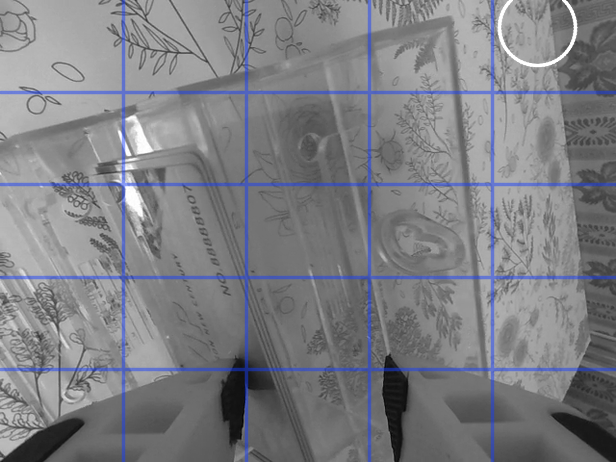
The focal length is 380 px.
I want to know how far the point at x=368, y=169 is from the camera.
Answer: Seen from the camera, the point at x=368, y=169 lies at a depth of 7.9 inches.
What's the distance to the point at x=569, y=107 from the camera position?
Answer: The point at x=569, y=107 is at a depth of 15.0 inches.
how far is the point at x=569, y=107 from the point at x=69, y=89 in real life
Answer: The straight-line distance between the point at x=69, y=89 and the point at x=569, y=107 is 17.3 inches.
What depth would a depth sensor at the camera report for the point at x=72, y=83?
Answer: The depth of the point at x=72, y=83 is 4.6 inches.
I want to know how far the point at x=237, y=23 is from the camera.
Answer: Looking through the camera, the point at x=237, y=23 is about 5.7 inches away.
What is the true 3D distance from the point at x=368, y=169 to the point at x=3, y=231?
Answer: Measured in 3D, the distance from the point at x=368, y=169 to the point at x=3, y=231 is 6.1 inches.
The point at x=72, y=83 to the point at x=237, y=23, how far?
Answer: The Euclidean distance from the point at x=72, y=83 to the point at x=237, y=23 measures 2.5 inches.
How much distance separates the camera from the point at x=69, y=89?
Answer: The estimated depth of the point at x=69, y=89 from the camera is 4.6 inches.
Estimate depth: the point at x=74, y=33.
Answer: The distance between the lens and the point at x=74, y=33 is 4.5 inches.
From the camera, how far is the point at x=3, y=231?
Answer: Measured from the camera, the point at x=3, y=231 is 4.4 inches away.
